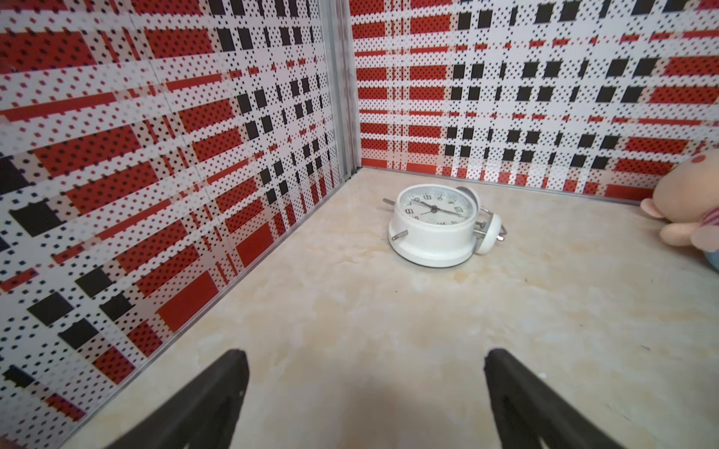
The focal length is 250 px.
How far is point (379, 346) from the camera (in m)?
0.236
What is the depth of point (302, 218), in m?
0.506
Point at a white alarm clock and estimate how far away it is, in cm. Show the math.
Location: (431, 221)
Endpoints: (388, 231), (499, 217)
Size in pixels = √((499 - 388)² + (231 - 217)²) = 112 px
True size ≈ 13.1 cm
Distance = focal length · true size / size in pixels = 250 · 13.1 / 112 = 29.2 cm
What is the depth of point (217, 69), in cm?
30.2
